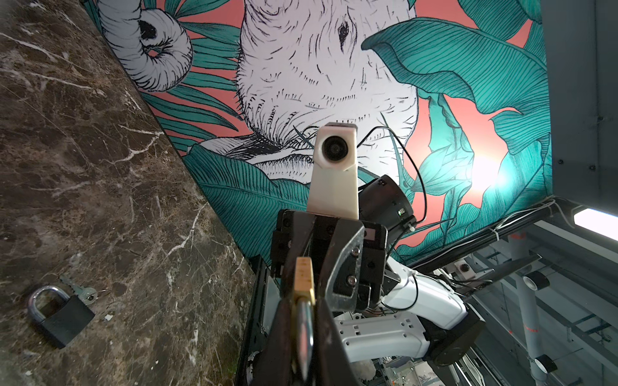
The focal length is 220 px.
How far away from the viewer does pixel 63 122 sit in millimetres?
282

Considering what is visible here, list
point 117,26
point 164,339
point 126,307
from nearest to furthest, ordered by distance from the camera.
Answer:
point 126,307 < point 164,339 < point 117,26

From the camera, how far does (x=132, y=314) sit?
261mm

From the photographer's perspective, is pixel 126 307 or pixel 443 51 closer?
pixel 126 307

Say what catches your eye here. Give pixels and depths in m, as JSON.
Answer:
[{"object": "brass padlock", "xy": [303, 275], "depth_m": 0.090}]

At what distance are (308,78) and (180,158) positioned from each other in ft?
1.19

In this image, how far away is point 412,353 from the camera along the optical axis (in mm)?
360

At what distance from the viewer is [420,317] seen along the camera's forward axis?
0.35 metres

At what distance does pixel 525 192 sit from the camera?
0.70 meters

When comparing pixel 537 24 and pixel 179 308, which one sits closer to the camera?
pixel 179 308

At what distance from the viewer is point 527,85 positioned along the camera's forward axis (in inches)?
23.13

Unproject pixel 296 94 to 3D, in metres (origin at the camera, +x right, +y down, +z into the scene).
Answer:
(-0.015, -0.223, 0.563)

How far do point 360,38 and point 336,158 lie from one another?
1.609 feet

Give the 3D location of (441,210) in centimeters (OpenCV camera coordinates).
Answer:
(44.2, 7.2, 68.9)

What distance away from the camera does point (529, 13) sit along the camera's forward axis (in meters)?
0.54

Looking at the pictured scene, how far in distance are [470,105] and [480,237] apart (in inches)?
15.92

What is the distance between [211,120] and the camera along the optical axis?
56.8 cm

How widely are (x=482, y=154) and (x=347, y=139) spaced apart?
2.248ft
